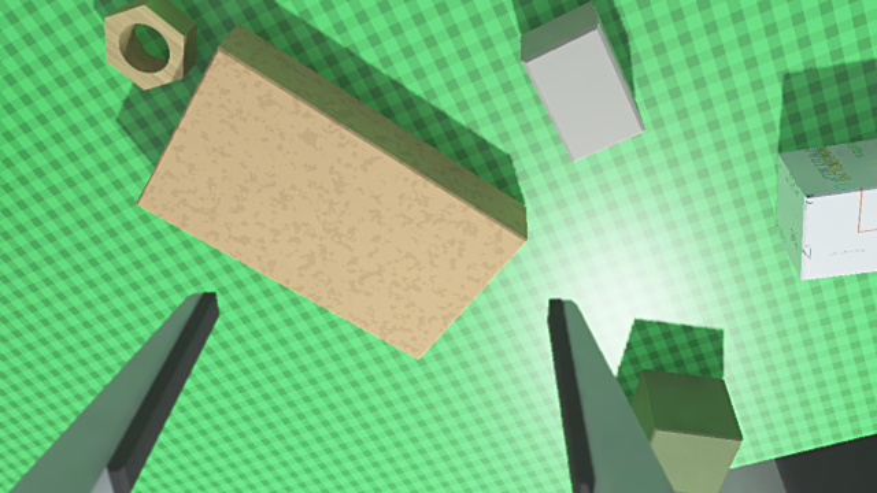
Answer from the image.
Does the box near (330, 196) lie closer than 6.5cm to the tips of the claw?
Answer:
no
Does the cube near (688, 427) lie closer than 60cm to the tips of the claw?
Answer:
yes
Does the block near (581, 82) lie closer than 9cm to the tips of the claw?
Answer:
no
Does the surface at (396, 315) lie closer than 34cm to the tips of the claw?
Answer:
yes
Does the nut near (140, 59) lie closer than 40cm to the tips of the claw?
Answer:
yes
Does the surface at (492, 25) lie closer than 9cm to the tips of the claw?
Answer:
no
